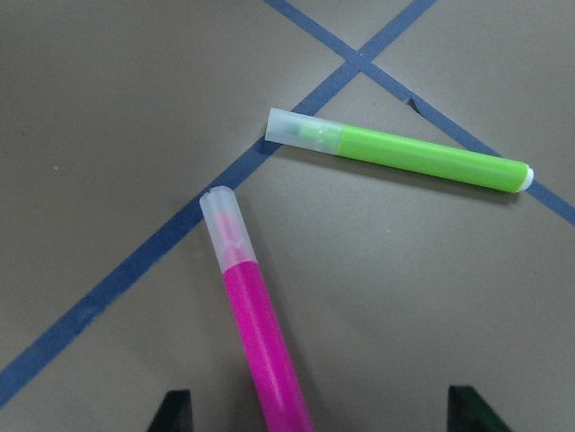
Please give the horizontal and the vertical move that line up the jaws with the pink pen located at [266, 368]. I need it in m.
left: 0.018, up: 0.009
